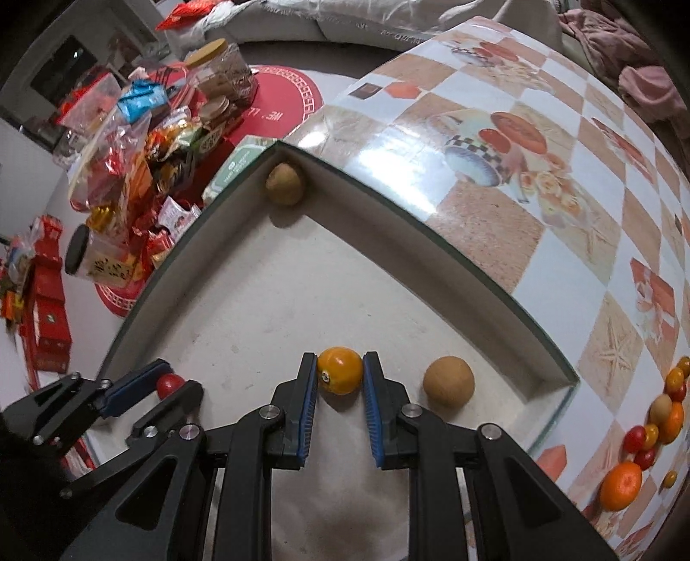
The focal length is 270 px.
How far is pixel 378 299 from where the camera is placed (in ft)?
0.452

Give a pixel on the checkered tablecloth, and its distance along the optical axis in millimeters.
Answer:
(496,181), 141 millimeters

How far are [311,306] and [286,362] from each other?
3.3 cm

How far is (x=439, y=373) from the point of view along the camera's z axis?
0.106 meters

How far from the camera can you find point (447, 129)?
0.156m

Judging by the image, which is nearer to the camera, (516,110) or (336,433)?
(336,433)

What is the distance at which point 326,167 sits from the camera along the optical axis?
127 mm

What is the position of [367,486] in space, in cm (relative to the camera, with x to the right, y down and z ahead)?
(1.5, 10.3, 11.4)

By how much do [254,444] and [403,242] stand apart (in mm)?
112

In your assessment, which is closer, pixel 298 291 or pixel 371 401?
pixel 371 401

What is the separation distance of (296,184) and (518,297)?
14.3cm

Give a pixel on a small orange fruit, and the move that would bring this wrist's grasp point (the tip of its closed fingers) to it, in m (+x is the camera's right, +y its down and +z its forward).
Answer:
[340, 370], offset (-0.001, -0.004, -0.020)

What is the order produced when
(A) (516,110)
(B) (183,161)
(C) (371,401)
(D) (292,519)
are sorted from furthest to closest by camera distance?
(B) (183,161), (A) (516,110), (D) (292,519), (C) (371,401)

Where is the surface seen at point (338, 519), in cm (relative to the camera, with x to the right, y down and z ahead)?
(0.0, 12.8, 11.1)

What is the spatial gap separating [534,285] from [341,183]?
0.407 feet

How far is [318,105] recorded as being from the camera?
0.439 metres

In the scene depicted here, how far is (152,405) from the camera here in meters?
0.148

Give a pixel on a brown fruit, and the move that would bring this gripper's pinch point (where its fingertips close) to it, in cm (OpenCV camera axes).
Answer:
(449, 382), offset (4.6, 0.1, -2.7)

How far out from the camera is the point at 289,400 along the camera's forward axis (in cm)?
8.7

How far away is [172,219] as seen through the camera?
36.9 centimetres
